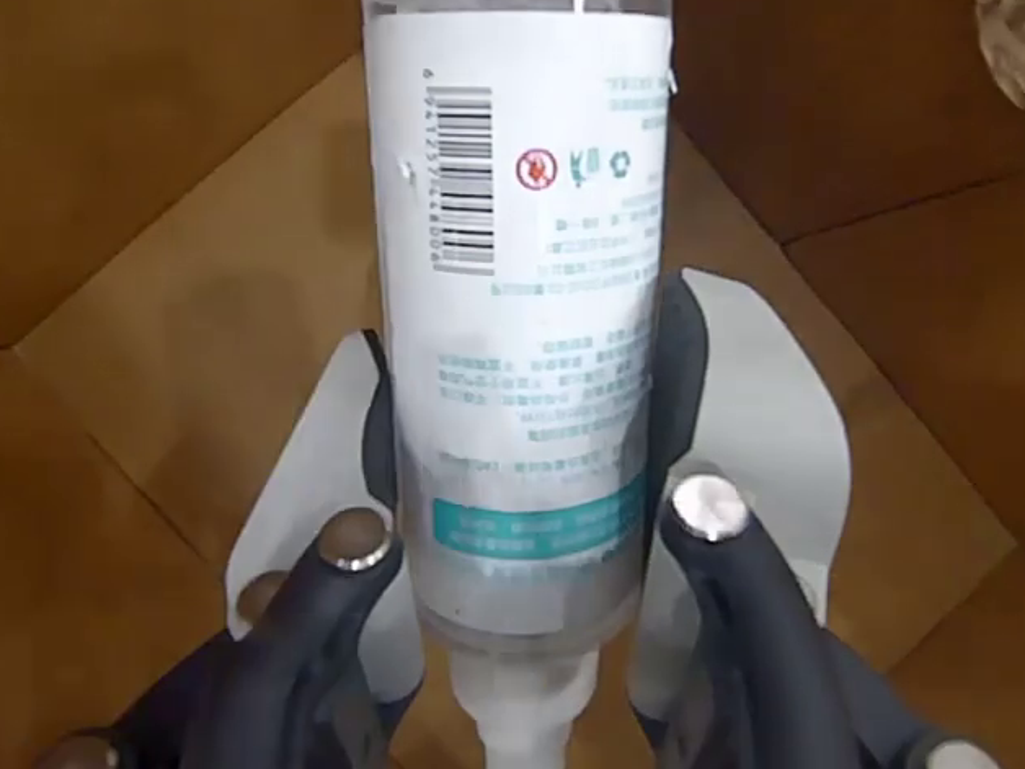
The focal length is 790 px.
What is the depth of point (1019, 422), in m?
0.24
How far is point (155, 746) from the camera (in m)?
0.07
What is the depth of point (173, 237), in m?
0.26
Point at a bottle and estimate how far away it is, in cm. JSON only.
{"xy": [518, 77], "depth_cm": 8.7}
